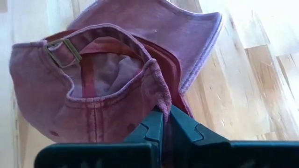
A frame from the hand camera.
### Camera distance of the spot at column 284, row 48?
225 mm

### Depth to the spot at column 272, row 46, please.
224 mm

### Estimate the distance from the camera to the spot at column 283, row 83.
213 mm

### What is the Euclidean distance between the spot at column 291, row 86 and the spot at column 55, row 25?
338 mm

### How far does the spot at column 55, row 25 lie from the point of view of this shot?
203 mm

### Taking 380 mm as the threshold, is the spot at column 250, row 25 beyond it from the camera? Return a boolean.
false

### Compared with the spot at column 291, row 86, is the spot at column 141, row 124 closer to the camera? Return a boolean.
true

